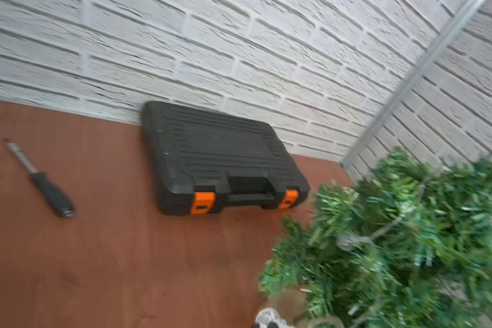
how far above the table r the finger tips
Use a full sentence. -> The tool tip's height over the table is 289 mm.
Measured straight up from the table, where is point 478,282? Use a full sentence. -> Measured up from the table, point 478,282 is at 295 mm.
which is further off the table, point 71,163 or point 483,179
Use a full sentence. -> The one that's higher is point 483,179.
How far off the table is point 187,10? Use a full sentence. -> Point 187,10 is 237 mm above the table.
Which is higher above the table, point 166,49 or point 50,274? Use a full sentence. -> Of point 166,49 and point 50,274, point 166,49 is higher.
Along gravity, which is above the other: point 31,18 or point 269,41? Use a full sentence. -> Of point 31,18 and point 269,41, point 269,41 is higher.
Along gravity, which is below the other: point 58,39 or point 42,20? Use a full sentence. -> Of point 58,39 and point 42,20, point 58,39 is lower.
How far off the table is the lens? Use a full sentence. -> The camera is 380 mm above the table.
